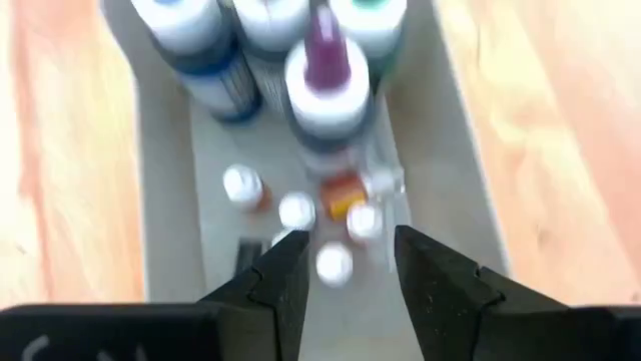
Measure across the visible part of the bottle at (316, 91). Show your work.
Real size ≈ 2.7 cm
Opposite edges: (288, 94), (368, 86)
Apparent size = √((368 − 288)² + (94 − 86)²) = 80 px
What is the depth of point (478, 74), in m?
0.212
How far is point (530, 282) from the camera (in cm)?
18.4
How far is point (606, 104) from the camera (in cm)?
20.6
